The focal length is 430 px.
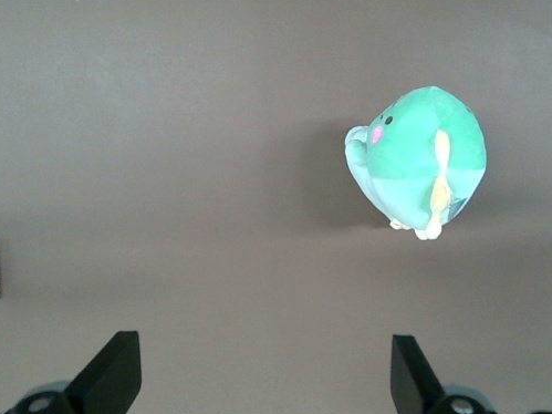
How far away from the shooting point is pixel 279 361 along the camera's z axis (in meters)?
0.58

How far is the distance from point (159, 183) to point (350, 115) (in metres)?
0.25

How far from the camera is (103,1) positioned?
51.2cm

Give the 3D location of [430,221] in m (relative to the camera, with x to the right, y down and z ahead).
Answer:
(0.132, 0.013, 0.359)

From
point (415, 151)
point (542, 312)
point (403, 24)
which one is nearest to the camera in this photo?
point (415, 151)

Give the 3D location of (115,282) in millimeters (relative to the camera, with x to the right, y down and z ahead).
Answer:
(-211, 99, 579)

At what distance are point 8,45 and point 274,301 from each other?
1.512ft

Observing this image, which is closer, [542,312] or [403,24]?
[403,24]

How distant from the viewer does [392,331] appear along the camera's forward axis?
558 millimetres

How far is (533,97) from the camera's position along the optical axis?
489mm

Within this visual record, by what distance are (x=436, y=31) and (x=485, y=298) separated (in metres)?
0.34

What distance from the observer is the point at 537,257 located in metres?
0.52

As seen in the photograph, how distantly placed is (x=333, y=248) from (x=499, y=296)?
0.727 ft

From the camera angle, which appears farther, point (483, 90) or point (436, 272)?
point (436, 272)

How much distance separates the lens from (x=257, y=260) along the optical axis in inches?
21.89

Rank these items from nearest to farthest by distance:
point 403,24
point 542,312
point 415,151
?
point 415,151, point 403,24, point 542,312

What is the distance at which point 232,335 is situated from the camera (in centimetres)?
57.8

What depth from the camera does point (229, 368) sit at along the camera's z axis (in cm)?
58.8

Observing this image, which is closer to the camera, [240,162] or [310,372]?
[240,162]

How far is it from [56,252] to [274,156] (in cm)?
31.5

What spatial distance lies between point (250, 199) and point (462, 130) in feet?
0.92

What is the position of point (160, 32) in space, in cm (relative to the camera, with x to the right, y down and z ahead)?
(-13.8, -21.0, 51.3)

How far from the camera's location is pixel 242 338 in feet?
1.90
